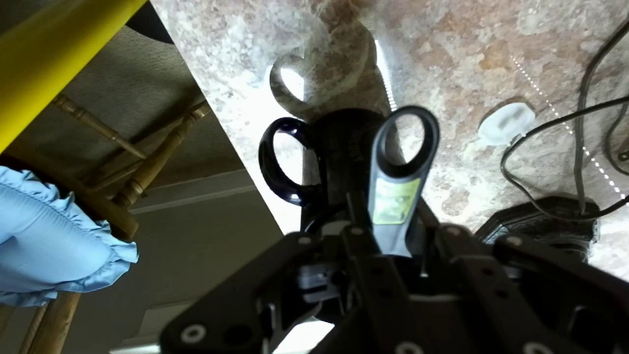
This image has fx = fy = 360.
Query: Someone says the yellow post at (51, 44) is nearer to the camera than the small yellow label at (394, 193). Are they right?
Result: No.
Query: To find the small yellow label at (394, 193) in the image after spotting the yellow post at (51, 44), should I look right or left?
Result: Right.
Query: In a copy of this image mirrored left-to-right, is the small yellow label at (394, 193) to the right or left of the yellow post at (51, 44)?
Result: Left.
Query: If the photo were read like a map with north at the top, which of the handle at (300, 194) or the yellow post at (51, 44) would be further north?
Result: The yellow post.
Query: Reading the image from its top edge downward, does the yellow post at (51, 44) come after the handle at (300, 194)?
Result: No.
